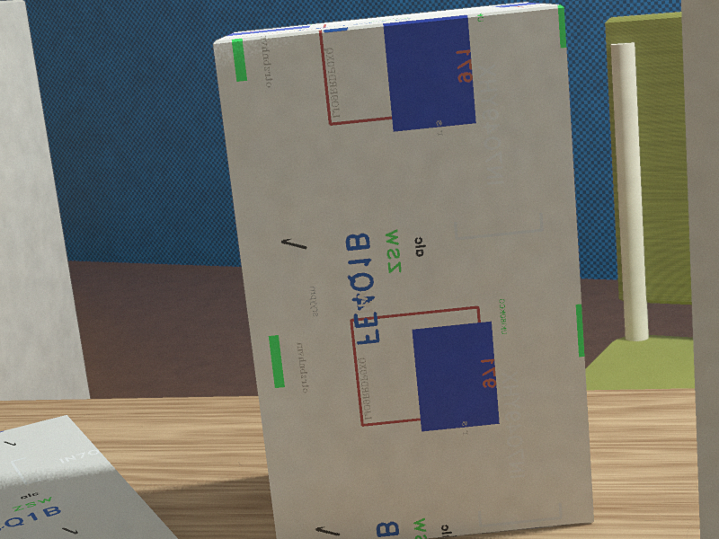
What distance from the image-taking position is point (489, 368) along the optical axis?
354 millimetres

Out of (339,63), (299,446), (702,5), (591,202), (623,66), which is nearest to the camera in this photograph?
(702,5)

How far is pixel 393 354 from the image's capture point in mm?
353

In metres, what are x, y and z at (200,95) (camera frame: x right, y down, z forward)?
(-0.544, -0.596, 4.017)

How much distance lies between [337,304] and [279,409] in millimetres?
37

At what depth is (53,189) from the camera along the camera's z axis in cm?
236.7

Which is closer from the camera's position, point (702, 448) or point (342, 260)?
point (702, 448)

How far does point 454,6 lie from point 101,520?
323.9 centimetres

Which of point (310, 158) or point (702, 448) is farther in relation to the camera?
point (310, 158)

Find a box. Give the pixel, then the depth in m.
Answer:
(412, 271), 0.347 m

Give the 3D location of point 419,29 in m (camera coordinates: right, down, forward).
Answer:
(0.017, -0.068, 0.330)

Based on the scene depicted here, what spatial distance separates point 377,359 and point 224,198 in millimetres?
3768

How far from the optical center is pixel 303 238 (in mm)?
344

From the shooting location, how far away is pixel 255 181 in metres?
0.340

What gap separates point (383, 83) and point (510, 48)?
3.7 centimetres

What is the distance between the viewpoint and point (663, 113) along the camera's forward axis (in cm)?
136.2

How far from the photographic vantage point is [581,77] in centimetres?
334.9

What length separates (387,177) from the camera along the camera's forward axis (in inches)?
13.39
